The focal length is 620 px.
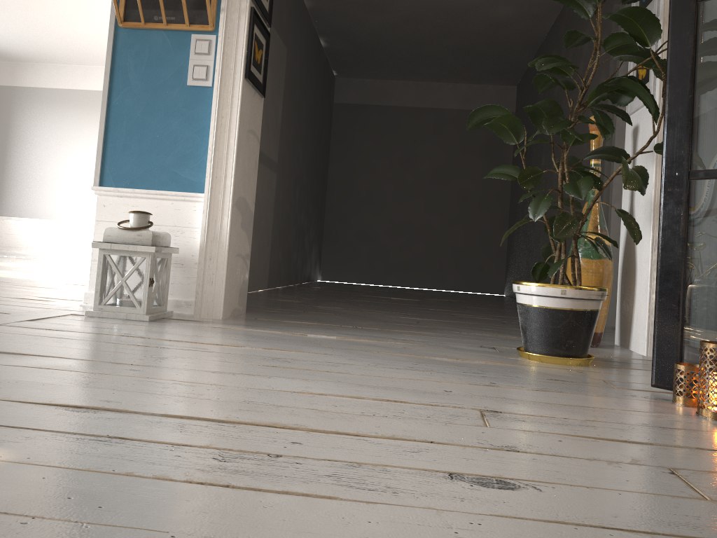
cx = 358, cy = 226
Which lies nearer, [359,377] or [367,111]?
[359,377]

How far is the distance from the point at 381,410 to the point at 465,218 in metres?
7.65

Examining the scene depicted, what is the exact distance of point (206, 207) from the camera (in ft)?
9.72

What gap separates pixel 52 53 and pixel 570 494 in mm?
9832

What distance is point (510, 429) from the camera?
4.23 feet

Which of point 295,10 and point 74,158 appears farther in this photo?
point 74,158

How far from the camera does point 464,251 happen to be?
883 centimetres

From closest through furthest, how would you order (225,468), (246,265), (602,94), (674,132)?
(225,468) < (674,132) < (602,94) < (246,265)

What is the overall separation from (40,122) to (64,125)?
40cm

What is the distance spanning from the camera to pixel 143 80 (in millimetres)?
3087

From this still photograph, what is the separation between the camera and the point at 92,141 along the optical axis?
30.9 ft

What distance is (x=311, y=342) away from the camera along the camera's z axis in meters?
2.38

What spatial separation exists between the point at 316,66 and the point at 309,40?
539 mm

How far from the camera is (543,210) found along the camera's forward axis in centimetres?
233

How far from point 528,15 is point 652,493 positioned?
621 centimetres

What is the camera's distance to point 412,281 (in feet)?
29.1

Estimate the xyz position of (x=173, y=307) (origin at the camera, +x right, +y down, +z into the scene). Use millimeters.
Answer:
(-889, 391, 2985)

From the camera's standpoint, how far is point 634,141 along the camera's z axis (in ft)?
10.2

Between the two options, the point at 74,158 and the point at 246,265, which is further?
the point at 74,158

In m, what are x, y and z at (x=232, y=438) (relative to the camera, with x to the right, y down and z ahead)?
(-0.22, 0.37, 1.09)

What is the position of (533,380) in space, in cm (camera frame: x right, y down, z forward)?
(54, 47, 191)

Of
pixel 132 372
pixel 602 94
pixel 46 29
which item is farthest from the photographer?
pixel 46 29

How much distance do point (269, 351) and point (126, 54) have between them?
184cm
